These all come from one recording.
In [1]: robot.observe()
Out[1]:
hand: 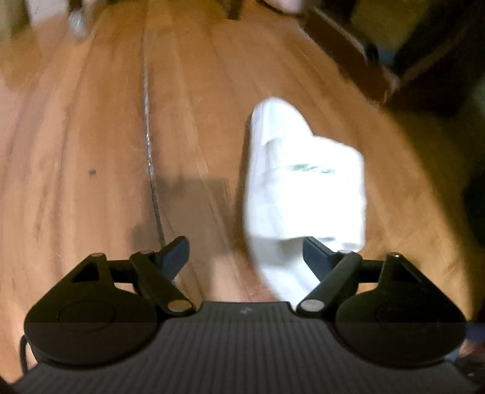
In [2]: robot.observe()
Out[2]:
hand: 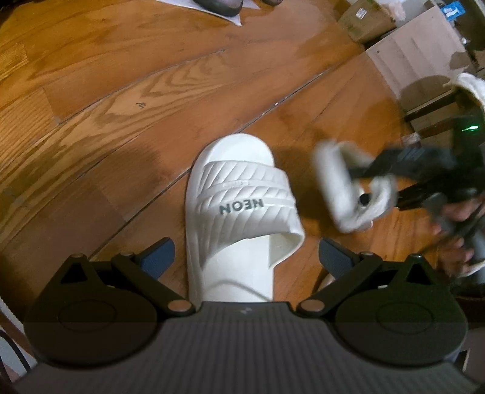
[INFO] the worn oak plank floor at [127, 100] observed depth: 9.1 inches.
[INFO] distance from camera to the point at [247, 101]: 13.2 inches.
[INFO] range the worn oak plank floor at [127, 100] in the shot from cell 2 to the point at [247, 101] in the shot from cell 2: 7.1 inches.
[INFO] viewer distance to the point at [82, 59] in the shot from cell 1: 12.0 inches.
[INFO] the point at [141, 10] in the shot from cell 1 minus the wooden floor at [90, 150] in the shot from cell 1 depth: 7.4 inches.
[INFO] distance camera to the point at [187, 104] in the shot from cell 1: 12.1 inches.
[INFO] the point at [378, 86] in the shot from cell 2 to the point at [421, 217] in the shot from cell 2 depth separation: 6.4 inches.
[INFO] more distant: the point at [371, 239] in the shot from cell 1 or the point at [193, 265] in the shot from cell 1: The point at [371, 239] in the shot from cell 1.
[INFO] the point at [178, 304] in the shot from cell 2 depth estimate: 2.4 inches.
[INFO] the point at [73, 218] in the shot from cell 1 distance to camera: 7.9 inches.
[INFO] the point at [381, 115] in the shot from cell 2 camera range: 29.4 inches.
